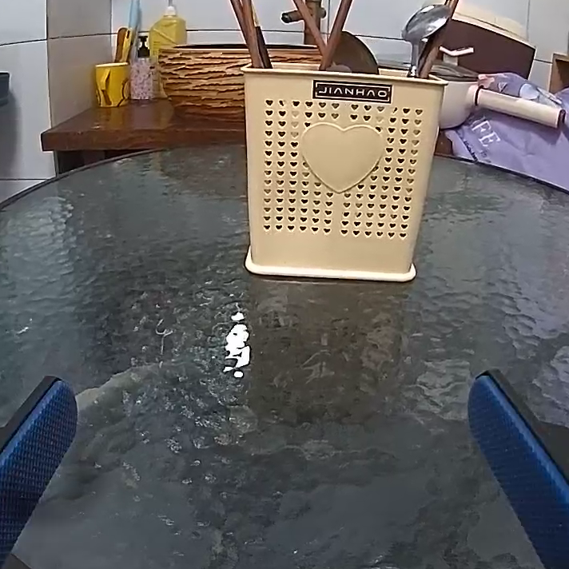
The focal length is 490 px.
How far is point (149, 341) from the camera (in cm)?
29.9
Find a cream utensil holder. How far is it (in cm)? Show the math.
Location: (343, 177)
Edges: (247, 169), (427, 182)
Apparent span = √((427 - 247)² + (182 - 169)²) = 180 px
Real span ≈ 13.0 cm
Depth = focal length · real span / apparent span = 490 · 13.0 / 180 = 35.4 cm
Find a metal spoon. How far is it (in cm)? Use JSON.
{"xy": [427, 25], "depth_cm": 35.6}
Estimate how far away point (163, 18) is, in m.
1.161
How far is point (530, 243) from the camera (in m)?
0.456
